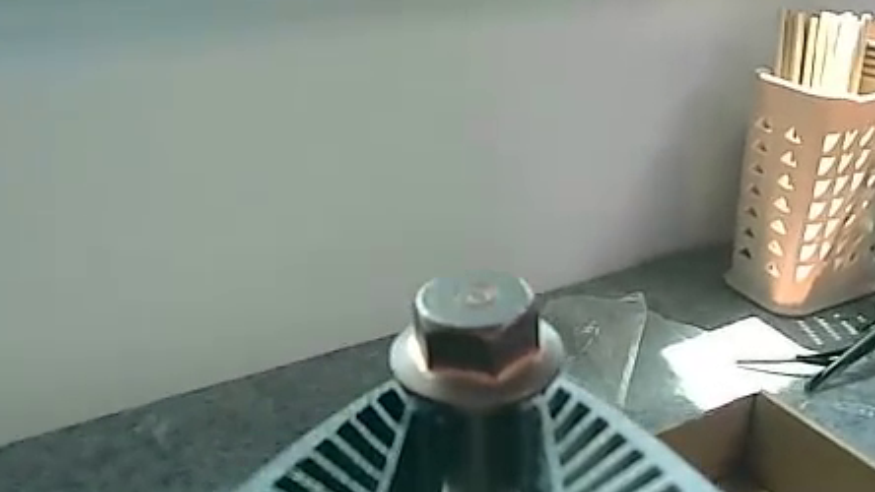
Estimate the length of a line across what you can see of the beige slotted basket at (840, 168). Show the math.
Actual size: about 20.2 cm
Opposite edges: (823, 310), (874, 19)
Apparent size = sqrt((874 - 823)^2 + (310 - 19)^2) = 295 px
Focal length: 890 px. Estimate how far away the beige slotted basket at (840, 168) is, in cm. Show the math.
Depth = focal length * actual size / apparent size = 890 * 20.2 / 295 = 60.9 cm
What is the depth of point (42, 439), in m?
0.47
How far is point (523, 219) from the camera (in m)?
0.60
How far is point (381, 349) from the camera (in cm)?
56.1
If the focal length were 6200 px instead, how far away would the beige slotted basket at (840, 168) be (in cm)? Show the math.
Depth = focal length * actual size / apparent size = 6200 * 20.2 / 295 = 424.5 cm
